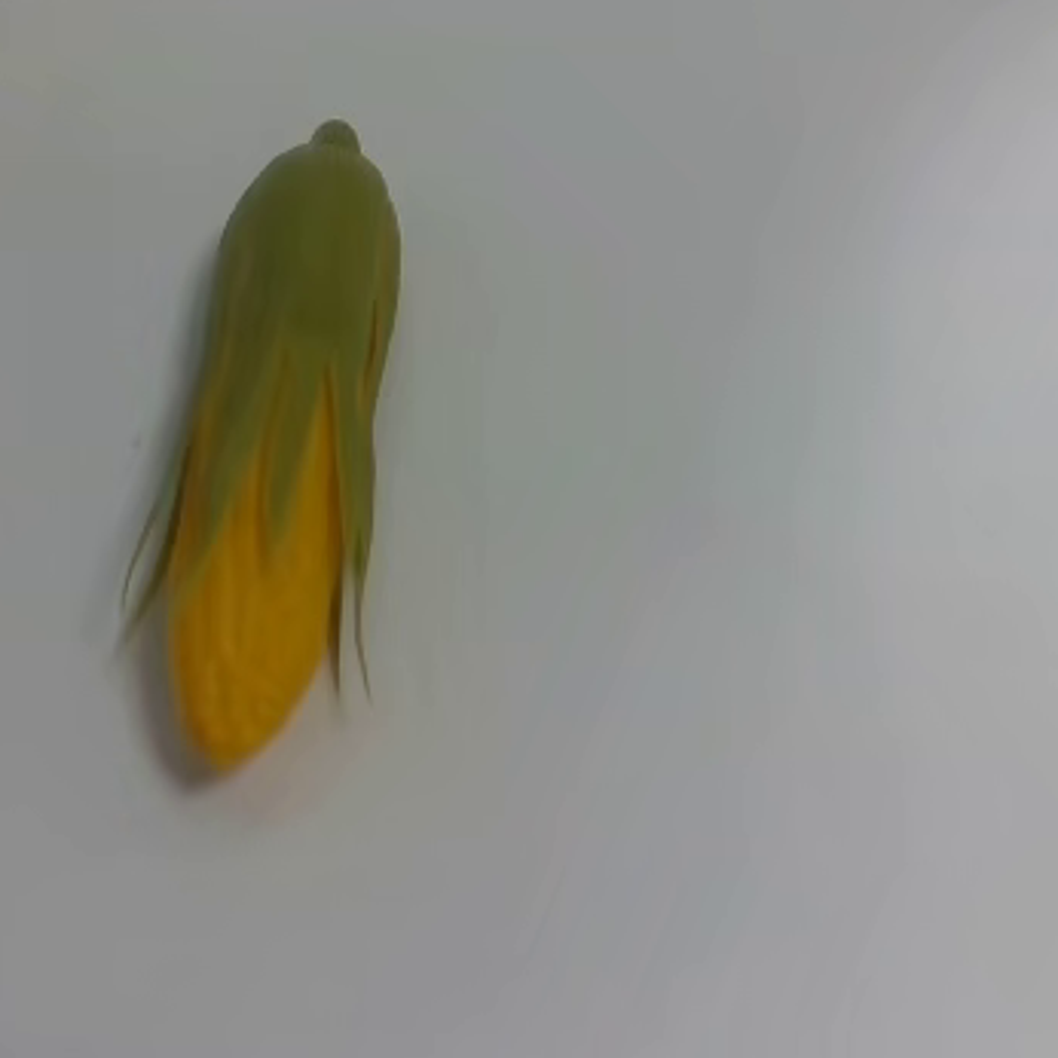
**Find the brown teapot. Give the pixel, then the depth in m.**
I can't find the brown teapot in this picture.

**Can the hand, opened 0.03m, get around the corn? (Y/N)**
N

